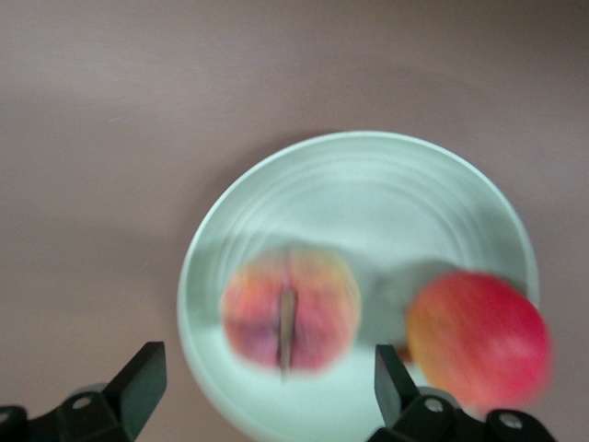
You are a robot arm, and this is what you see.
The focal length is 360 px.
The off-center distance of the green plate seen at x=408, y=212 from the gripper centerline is 86 mm right.
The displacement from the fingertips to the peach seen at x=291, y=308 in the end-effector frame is 8 mm right, 14 mm up and 18 mm forward.
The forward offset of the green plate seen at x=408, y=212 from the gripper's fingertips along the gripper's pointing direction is 81 mm.
